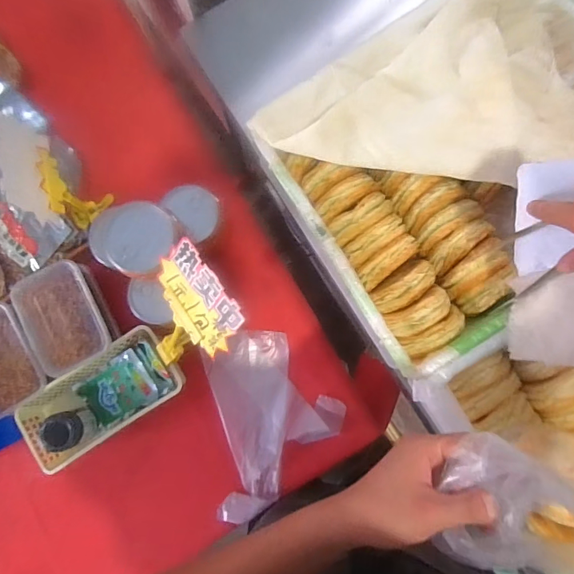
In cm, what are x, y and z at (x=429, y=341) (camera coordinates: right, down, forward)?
(18.8, 7.1, 57.7)

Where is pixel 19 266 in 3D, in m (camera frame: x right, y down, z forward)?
(-0.462, -0.036, 0.753)

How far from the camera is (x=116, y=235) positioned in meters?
0.60

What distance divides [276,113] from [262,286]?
0.30m

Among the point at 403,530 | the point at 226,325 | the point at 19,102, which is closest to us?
the point at 403,530

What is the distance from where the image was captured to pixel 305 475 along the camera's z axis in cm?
75.8

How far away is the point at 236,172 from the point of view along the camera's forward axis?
4.100ft

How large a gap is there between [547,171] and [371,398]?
49.9 cm

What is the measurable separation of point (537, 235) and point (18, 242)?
0.78 m

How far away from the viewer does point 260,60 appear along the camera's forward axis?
1146 mm

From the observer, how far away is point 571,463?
0.49 m

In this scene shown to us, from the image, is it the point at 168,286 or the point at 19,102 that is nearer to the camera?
the point at 168,286

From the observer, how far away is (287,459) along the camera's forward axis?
75.8 centimetres

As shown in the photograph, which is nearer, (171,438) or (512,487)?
(512,487)

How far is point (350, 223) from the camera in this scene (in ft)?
1.98

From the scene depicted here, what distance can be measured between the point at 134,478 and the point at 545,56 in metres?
0.94

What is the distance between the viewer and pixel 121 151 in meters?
0.79

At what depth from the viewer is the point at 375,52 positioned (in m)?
0.59

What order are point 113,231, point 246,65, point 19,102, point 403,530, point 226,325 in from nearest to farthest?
point 403,530 < point 226,325 < point 113,231 < point 19,102 < point 246,65

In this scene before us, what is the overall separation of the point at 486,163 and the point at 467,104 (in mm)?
80

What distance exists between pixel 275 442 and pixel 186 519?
0.20 m

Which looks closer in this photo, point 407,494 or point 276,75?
point 407,494

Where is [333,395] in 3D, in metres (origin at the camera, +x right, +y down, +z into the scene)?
(0.083, 0.193, 0.776)
